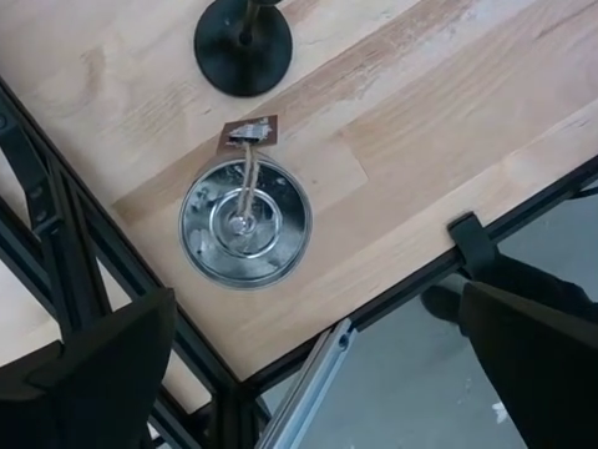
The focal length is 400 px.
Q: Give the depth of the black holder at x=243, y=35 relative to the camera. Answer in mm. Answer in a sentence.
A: In this image, the depth of the black holder at x=243, y=35 is roughly 271 mm.
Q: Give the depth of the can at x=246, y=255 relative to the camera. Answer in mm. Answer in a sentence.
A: In this image, the depth of the can at x=246, y=255 is roughly 230 mm.
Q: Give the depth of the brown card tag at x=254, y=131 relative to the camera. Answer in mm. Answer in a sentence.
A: In this image, the depth of the brown card tag at x=254, y=131 is roughly 236 mm.
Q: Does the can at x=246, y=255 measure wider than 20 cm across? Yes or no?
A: No.
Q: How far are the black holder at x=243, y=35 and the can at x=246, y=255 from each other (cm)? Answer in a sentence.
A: In the real scene, the black holder at x=243, y=35 and the can at x=246, y=255 are separated by 15.1 cm, point to point.
